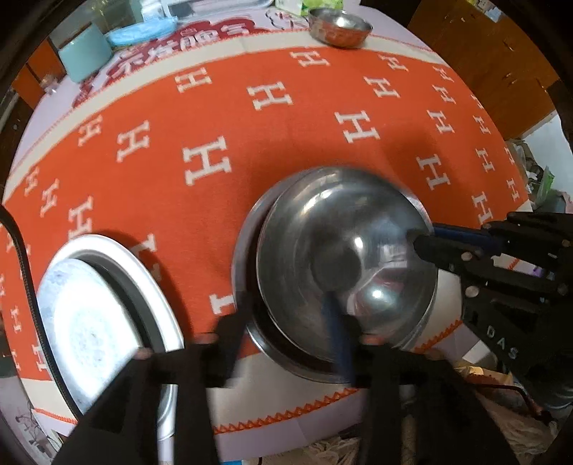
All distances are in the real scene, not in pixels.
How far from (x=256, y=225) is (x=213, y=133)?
0.138m

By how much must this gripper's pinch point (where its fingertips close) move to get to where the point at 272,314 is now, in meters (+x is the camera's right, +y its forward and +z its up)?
(-0.007, -0.016, -0.004)

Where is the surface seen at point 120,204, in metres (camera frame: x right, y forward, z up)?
(-0.173, 0.182, 0.040)

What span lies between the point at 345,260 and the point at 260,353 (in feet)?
0.349

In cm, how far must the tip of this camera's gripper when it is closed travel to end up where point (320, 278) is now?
2.6

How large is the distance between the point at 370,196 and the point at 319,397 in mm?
178

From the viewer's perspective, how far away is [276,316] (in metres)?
0.115

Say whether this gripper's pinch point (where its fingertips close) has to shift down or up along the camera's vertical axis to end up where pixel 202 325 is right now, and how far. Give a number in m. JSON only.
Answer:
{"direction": "down", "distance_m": 0.036}

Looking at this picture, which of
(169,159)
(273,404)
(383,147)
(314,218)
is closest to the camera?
(314,218)

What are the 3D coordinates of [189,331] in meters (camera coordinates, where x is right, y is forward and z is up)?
(-0.083, 0.168, -0.078)

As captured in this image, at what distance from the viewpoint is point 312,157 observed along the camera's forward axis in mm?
208

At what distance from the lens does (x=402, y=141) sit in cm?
22.5

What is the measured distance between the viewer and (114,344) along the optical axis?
143 millimetres

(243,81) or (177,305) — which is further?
(243,81)

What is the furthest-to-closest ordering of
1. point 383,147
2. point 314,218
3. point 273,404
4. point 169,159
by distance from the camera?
point 383,147, point 169,159, point 273,404, point 314,218

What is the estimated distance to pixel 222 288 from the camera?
0.584ft

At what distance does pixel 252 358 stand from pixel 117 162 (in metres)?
0.257

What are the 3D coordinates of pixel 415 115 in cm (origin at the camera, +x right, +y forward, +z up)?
(19.1, 24.0, 18.5)

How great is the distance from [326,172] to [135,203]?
0.185 m

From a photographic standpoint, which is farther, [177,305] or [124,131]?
[124,131]

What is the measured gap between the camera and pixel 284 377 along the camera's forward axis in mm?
168

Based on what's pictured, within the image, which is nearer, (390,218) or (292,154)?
(390,218)

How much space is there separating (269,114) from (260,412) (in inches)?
12.02

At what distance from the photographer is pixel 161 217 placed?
184 mm

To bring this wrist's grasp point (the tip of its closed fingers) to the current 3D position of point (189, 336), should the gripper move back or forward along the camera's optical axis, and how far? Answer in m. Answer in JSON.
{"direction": "forward", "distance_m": 0.037}

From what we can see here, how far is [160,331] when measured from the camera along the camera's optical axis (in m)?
0.149

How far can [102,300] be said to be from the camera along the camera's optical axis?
0.145 metres
